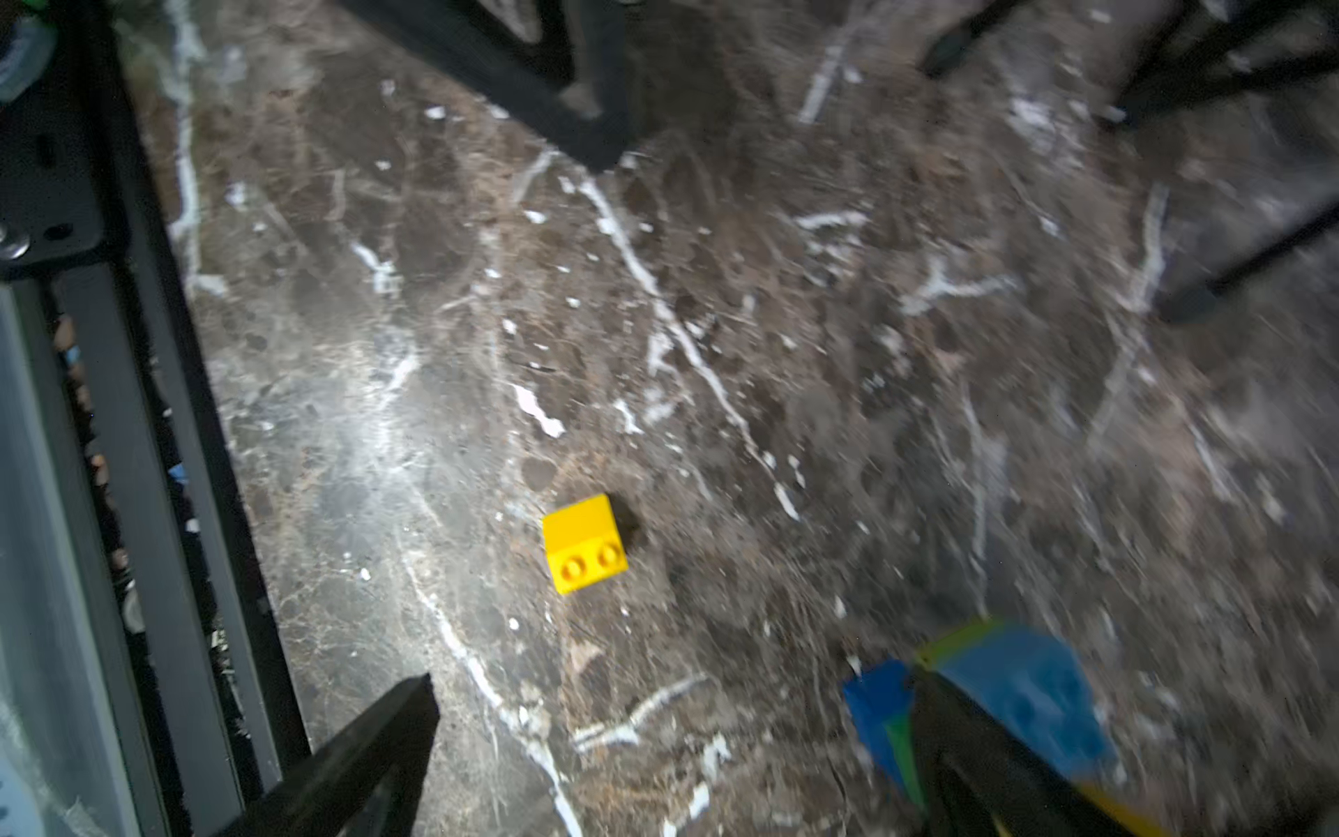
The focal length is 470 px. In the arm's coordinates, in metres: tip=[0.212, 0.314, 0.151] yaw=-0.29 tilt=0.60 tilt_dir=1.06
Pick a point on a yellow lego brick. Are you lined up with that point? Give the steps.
Yellow lego brick: pixel (583, 545)
Going straight down, the gripper lands at: (623, 575)
Error right in the picture ≈ -0.020 m
Error up in the picture ≈ 0.017 m
Picture right, in the arm's axes = (cos(yaw), sin(yaw)) = (cos(-0.29), sin(-0.29)) = (0.958, -0.286)
Picture up, in the arm's axes = (-sin(yaw), cos(yaw)) = (0.286, 0.958)
Move = error right * picture right + error up * picture up = -0.020 * (0.958, -0.286) + 0.017 * (0.286, 0.958) = (-0.014, 0.022) m
Goal = tip + move = (0.212, 0.314) + (-0.014, 0.022) = (0.198, 0.336) m
Length of the move = sqrt((-0.014)^2 + 0.022^2) = 0.026 m
Lined up (within 0.02 m)? 0.026 >= 0.02, so no
